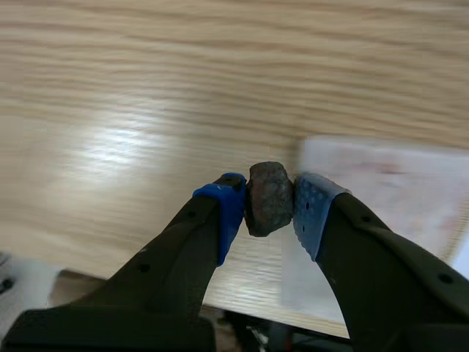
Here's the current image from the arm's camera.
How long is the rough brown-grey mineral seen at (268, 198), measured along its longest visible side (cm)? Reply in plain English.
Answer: Lengthwise, the rough brown-grey mineral seen at (268, 198) comes in at around 3.3 cm.
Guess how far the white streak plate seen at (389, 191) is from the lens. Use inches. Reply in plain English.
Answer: The distance between the lens and the white streak plate seen at (389, 191) is 4.2 in.
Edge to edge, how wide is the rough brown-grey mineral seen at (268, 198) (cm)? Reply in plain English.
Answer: The real-world width of the rough brown-grey mineral seen at (268, 198) is close to 2.1 cm.
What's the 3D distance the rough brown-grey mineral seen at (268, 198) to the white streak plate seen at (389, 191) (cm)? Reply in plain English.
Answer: As the crow flies, the rough brown-grey mineral seen at (268, 198) to the white streak plate seen at (389, 191) is 4.7 cm.
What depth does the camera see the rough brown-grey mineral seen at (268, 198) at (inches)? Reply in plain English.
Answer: In this image, the depth of the rough brown-grey mineral seen at (268, 198) is roughly 5.0 in.
